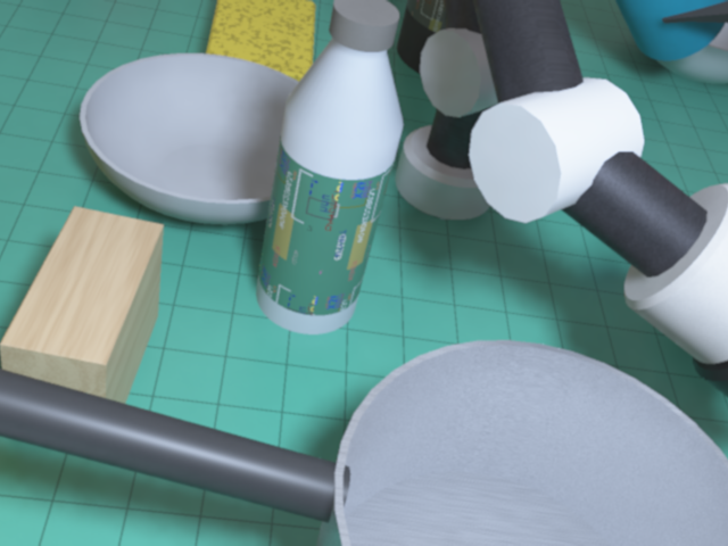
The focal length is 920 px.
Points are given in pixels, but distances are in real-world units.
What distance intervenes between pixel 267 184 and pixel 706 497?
33.2 cm

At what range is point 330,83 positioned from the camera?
420 millimetres

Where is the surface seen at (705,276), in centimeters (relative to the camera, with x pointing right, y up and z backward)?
(14.3, -0.2, -38.2)

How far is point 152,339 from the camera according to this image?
1.601 feet

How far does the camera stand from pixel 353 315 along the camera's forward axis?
1.737ft

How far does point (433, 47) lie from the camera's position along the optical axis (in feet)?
1.821

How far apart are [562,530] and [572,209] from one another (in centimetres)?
15.8

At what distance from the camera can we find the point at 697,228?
396 mm

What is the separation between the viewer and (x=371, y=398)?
1.188 feet

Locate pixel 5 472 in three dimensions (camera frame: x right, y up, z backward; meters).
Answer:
(-0.161, -0.089, -0.415)

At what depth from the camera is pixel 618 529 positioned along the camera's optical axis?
1.429 feet

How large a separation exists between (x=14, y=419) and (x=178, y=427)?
0.053 meters

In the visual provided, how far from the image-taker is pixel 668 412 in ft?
1.282

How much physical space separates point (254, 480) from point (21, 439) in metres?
0.079

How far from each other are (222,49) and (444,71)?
0.571 feet

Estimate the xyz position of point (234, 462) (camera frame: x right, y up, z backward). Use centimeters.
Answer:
(-4.5, -6.6, -32.3)

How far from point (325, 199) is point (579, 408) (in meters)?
0.155

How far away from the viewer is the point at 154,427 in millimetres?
319
